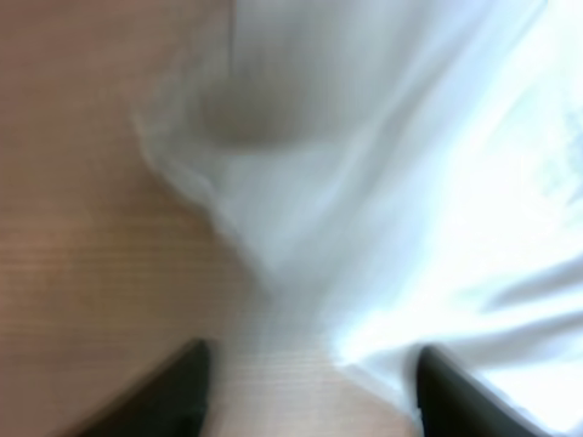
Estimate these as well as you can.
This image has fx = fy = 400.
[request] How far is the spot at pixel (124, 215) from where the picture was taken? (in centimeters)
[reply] 18.8
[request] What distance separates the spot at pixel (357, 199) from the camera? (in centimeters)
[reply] 18.4
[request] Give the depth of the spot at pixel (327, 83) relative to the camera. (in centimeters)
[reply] 16.6
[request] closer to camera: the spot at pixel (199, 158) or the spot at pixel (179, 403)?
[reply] spot at pixel (179, 403)
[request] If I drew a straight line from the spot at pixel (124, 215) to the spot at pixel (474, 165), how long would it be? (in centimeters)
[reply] 16.4
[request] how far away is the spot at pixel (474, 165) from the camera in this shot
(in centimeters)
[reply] 17.8
